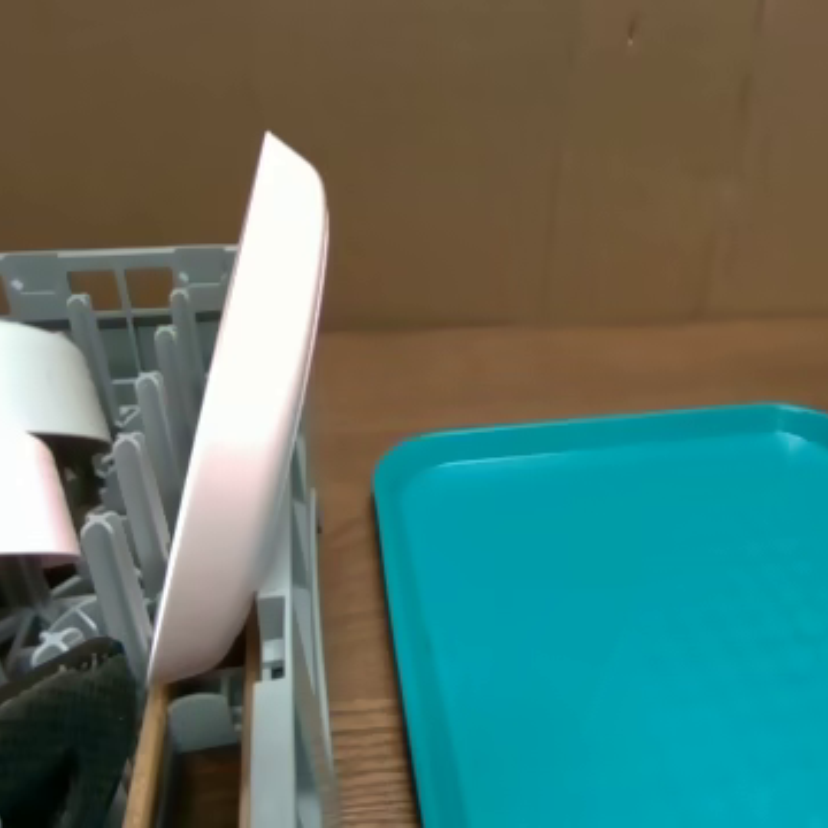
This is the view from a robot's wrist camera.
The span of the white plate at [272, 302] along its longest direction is 6 in.
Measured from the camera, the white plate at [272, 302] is 7 in away.
